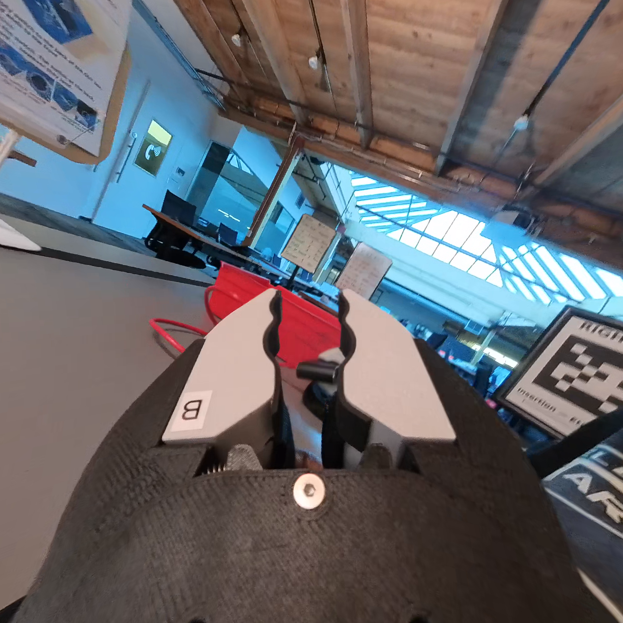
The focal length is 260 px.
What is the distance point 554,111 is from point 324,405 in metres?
3.85

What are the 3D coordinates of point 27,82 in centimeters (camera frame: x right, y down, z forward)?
(-36.2, -29.2, 33.3)

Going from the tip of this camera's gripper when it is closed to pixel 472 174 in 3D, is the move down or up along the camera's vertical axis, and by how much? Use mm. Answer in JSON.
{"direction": "up", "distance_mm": 1992}

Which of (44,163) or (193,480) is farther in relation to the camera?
(44,163)

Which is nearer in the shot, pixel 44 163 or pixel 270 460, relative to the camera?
pixel 270 460

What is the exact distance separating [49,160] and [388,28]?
4.42m

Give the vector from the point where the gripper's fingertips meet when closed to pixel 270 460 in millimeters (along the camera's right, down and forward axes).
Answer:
(-28, 116, 43)

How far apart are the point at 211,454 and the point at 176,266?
860 mm

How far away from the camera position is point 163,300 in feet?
1.53

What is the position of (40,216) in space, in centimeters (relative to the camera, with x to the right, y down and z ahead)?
(-331.9, -115.7, 319.6)

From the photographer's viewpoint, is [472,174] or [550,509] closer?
[550,509]

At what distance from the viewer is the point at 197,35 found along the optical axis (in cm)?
405.8

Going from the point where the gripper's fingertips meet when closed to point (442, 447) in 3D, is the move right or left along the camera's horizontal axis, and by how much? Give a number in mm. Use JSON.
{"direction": "right", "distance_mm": 31}

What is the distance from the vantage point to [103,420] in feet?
0.59

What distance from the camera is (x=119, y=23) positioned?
0.41m

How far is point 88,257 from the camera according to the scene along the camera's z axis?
0.47 m

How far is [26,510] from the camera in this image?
116 mm

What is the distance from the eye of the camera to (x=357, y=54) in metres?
2.85

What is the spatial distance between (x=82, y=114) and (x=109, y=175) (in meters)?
5.03

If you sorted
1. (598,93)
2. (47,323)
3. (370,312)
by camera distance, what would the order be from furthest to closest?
(598,93) > (47,323) > (370,312)

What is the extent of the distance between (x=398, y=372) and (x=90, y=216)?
564.0 cm

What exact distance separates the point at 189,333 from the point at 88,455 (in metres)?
0.24

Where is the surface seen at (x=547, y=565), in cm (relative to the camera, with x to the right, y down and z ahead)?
(3.9, 4.2, 4.4)

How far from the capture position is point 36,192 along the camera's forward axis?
351.2cm

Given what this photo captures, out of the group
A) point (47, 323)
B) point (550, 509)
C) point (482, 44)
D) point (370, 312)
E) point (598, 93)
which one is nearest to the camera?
point (550, 509)

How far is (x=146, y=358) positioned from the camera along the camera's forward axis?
27.1cm

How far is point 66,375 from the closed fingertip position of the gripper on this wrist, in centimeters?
20.2
